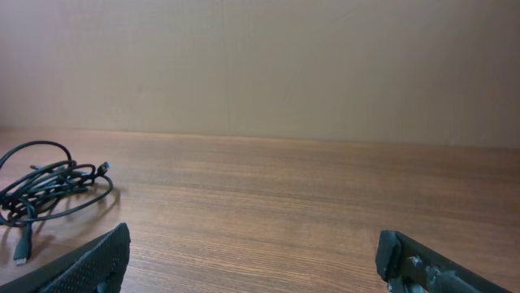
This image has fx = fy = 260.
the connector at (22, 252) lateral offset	29.6 centimetres to the left.
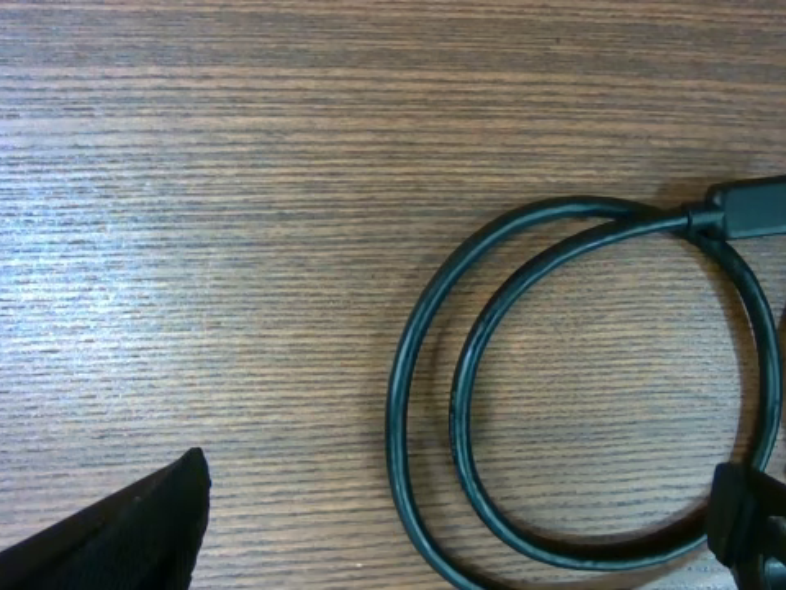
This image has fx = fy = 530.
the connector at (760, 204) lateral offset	7.7 centimetres to the right.
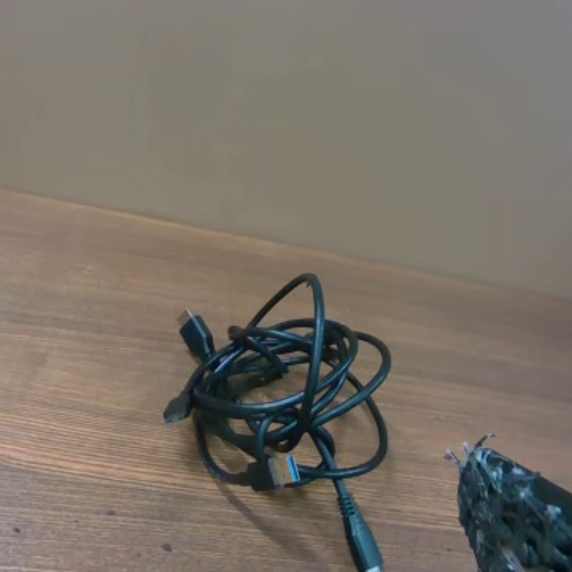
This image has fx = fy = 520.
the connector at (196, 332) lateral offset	2.1 centimetres to the left.
